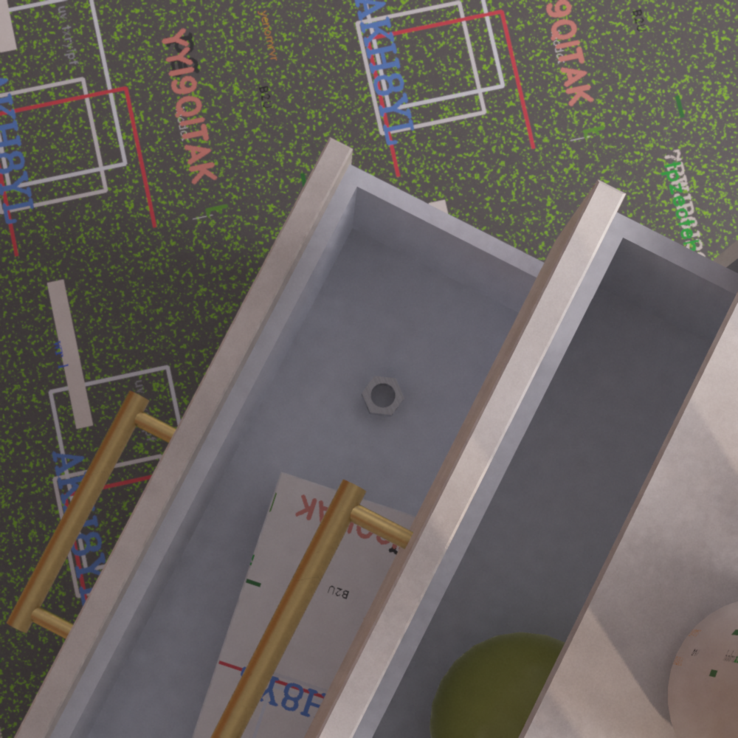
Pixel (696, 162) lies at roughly 1191 mm from the camera.
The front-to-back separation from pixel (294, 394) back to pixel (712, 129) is 194 mm.
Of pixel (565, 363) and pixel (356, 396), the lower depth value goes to pixel (565, 363).
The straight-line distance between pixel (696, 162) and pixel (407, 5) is 205 mm.
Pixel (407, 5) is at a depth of 1197 mm.
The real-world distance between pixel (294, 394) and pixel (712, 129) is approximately 358 mm.
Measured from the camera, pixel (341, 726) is 707 mm away.
